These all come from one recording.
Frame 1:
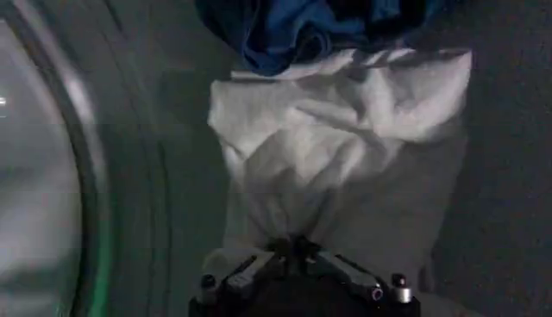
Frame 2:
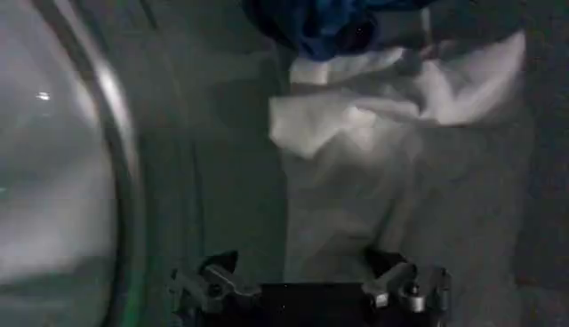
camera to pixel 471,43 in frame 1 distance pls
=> Pixel 471,43 in frame 1 sits about 0.160 metres away.
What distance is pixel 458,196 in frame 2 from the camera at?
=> 0.199 metres, roughly.
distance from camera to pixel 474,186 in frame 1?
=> About 0.162 metres from the camera.
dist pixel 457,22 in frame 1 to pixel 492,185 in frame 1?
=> About 0.095 metres.
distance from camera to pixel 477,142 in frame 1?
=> I'd estimate 0.160 metres.
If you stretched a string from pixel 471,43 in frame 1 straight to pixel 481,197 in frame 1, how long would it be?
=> Around 0.088 metres.
